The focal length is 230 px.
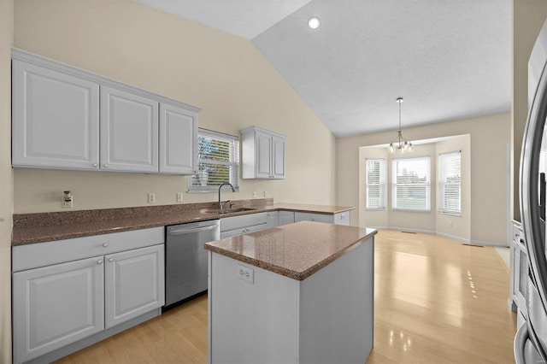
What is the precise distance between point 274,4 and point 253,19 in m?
0.43

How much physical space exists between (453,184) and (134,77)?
666 centimetres

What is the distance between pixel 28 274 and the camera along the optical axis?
4.75 ft

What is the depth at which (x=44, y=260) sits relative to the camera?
1.51 metres

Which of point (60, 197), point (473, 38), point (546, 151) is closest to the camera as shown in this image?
point (546, 151)

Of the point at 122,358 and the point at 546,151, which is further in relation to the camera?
the point at 122,358

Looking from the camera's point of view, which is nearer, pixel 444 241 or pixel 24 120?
pixel 24 120

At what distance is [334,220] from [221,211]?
1.57 metres

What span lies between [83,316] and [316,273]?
1.78 meters

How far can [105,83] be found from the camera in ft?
6.62

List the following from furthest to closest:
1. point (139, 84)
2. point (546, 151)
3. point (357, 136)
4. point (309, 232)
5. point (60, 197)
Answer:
point (357, 136) → point (139, 84) → point (60, 197) → point (309, 232) → point (546, 151)

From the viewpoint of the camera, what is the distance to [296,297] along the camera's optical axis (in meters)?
0.93

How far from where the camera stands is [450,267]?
3.46 m

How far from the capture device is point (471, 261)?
3.78 meters

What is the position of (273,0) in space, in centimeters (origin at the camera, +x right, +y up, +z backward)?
(1, 237, -302)

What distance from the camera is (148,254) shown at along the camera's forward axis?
201 centimetres

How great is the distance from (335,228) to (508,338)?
167cm

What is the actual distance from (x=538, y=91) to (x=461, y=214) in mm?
6007

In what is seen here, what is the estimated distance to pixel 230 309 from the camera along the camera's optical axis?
1.18 meters

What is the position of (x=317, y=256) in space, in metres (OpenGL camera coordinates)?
(0.21, -0.35, -1.09)

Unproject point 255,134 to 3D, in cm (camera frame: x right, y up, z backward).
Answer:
(-28, 76, -372)

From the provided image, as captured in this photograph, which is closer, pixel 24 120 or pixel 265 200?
pixel 24 120

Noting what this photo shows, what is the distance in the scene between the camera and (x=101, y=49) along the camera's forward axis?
7.76 ft
